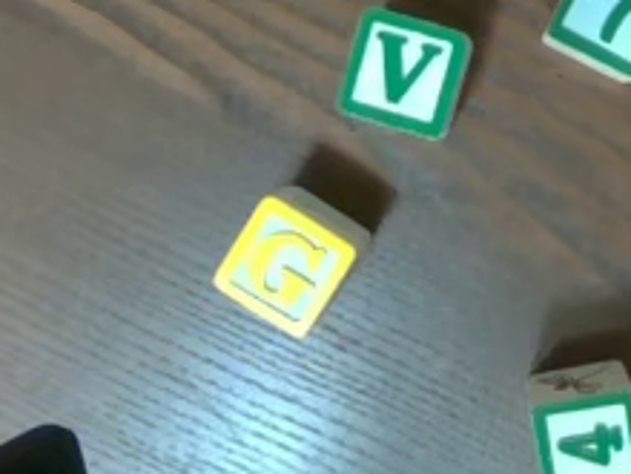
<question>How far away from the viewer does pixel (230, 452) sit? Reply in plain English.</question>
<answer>That's 312 millimeters.</answer>
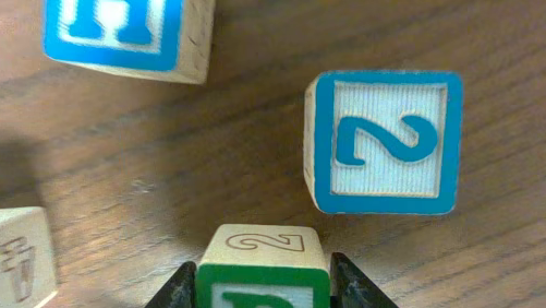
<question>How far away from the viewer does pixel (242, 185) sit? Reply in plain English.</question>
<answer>That's 108 millimeters.</answer>
